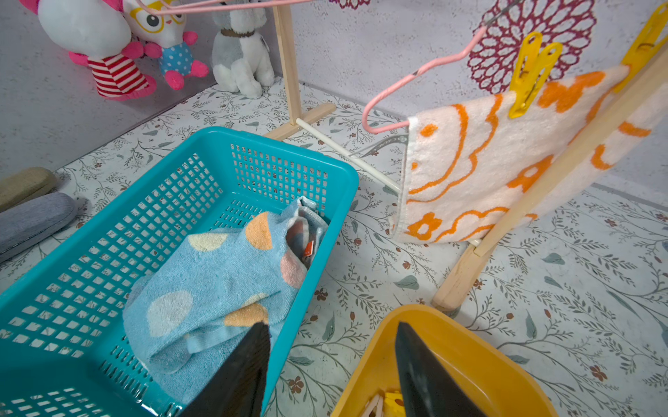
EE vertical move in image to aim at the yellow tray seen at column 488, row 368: down
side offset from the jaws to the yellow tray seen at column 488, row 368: 15.7 centimetres right
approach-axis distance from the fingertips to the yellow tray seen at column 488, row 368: 8.0 centimetres
